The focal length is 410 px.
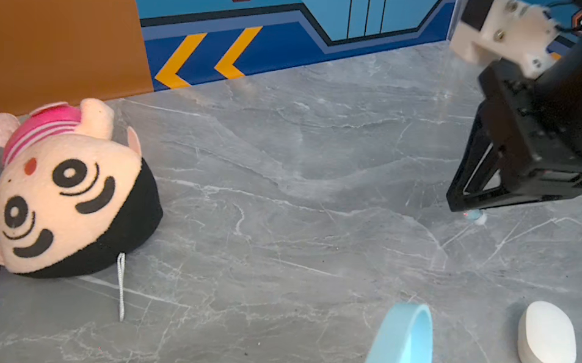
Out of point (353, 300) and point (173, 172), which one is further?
point (173, 172)

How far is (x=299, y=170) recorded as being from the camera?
0.48 meters

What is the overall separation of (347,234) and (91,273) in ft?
0.74

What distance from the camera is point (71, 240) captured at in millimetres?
318

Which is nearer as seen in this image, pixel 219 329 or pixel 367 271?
pixel 219 329

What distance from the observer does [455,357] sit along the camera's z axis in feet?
1.02

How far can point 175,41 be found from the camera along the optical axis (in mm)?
591

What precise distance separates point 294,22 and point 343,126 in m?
0.20

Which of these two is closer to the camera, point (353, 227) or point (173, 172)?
point (353, 227)

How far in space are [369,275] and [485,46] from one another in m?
0.21

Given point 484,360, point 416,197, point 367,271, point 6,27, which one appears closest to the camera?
point 484,360

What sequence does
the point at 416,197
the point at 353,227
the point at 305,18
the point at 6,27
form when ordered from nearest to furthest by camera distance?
the point at 353,227, the point at 416,197, the point at 6,27, the point at 305,18

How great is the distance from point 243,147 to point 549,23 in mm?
342

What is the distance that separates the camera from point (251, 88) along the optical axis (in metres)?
0.60

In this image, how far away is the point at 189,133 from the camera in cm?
51.9

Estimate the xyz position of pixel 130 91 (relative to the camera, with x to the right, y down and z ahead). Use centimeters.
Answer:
(-20.9, -11.1, 59.9)

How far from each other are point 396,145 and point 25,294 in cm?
40.2

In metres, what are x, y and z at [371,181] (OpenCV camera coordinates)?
(0.095, 0.001, 0.468)

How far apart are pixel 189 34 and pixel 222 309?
385 millimetres

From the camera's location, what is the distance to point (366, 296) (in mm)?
354

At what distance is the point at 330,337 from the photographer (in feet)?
1.07

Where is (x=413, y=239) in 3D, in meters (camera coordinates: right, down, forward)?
(0.126, 0.056, 0.403)

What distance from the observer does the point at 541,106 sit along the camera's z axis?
21.5 cm
